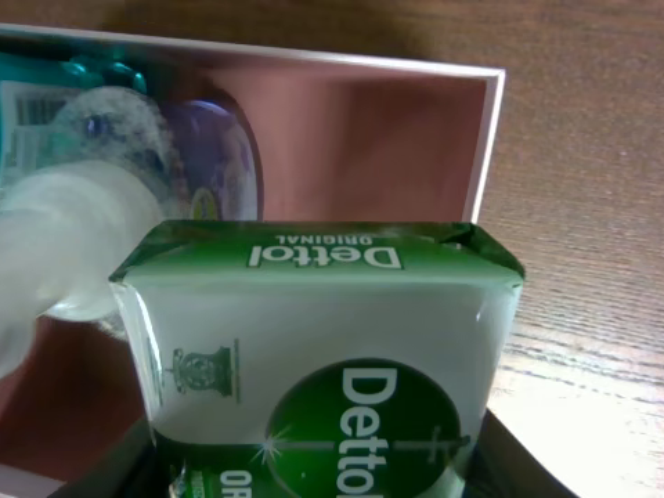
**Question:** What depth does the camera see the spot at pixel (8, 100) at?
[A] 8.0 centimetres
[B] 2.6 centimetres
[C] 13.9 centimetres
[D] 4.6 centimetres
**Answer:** C

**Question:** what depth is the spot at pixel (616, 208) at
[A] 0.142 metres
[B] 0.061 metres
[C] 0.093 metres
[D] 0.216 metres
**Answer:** D

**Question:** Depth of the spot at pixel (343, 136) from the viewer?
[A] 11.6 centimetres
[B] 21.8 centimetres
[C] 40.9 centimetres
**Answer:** B

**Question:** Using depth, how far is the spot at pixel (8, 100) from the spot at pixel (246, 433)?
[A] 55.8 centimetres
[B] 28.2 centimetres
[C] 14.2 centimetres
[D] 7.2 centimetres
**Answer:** C

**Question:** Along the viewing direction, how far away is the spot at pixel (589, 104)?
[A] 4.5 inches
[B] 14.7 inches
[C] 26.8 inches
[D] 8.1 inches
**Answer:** D

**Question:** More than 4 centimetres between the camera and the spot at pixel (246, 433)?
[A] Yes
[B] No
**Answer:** A

